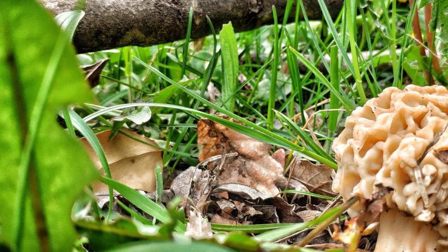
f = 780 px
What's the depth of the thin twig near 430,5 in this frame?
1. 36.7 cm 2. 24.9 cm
1
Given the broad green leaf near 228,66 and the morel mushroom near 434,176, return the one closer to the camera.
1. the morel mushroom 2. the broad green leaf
1
